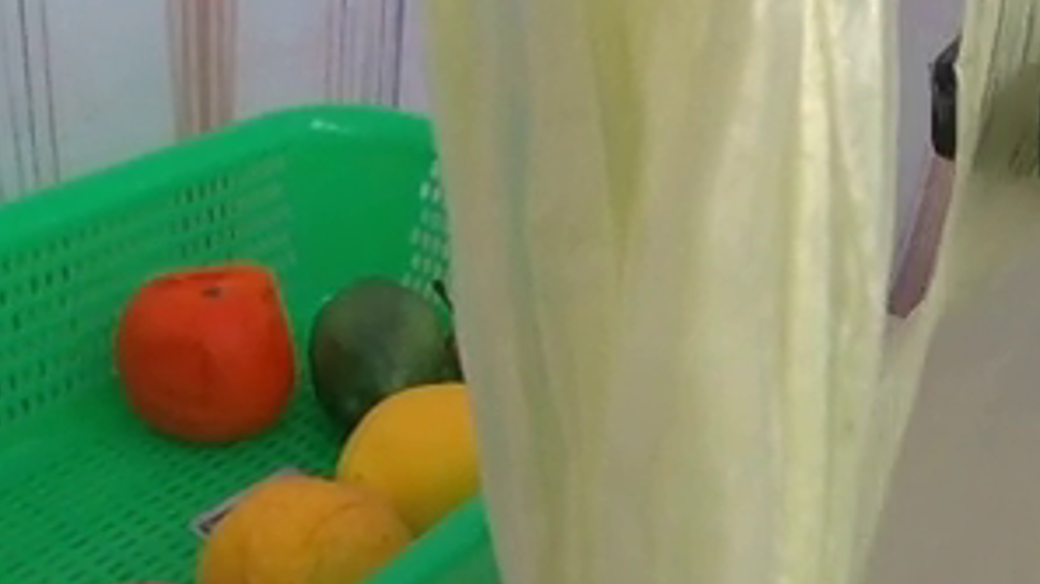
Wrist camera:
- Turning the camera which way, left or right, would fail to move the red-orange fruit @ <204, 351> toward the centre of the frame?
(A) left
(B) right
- B
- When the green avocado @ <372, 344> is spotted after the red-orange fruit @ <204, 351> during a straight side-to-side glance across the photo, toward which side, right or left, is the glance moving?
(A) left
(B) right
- B
